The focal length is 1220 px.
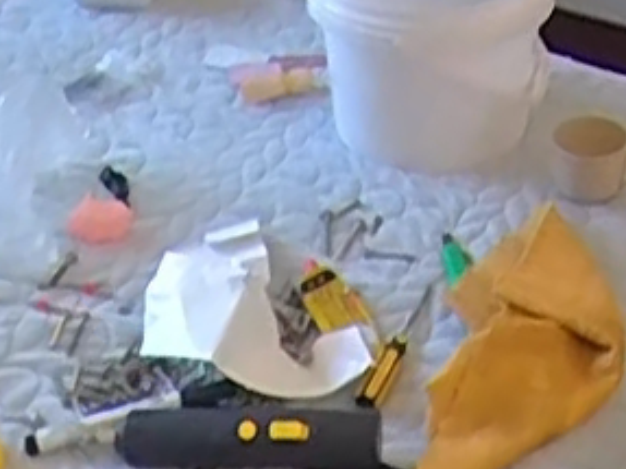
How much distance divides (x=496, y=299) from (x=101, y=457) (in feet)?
0.92

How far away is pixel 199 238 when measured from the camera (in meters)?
0.95

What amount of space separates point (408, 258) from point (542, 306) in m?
0.14

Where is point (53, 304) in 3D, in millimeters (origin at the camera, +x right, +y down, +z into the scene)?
(-187, 50, 898)

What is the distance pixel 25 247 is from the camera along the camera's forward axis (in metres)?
0.93

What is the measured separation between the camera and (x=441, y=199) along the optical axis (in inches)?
38.62

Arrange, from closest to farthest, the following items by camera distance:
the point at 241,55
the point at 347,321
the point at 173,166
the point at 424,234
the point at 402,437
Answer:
the point at 402,437, the point at 347,321, the point at 424,234, the point at 173,166, the point at 241,55

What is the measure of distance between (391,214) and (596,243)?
171 millimetres

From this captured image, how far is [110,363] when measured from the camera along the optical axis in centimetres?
84.0

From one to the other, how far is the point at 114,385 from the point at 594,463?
317 millimetres

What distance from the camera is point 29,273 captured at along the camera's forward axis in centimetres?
92.7

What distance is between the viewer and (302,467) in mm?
738

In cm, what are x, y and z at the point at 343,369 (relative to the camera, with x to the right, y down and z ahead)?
(2.0, 8.9, 80.6)

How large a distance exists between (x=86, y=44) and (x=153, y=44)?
0.222 feet

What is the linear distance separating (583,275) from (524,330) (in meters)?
0.08

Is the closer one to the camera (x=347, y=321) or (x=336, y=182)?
(x=347, y=321)

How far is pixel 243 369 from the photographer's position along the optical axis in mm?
780

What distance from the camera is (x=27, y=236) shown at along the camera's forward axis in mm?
933

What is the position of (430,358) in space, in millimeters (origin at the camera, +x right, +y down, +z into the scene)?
(81, 85, 836)

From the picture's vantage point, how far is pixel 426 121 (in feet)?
3.22

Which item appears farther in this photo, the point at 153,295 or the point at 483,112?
the point at 483,112

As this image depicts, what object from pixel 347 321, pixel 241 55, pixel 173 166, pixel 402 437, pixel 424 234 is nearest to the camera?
pixel 402 437

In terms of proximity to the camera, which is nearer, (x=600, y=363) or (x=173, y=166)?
(x=600, y=363)
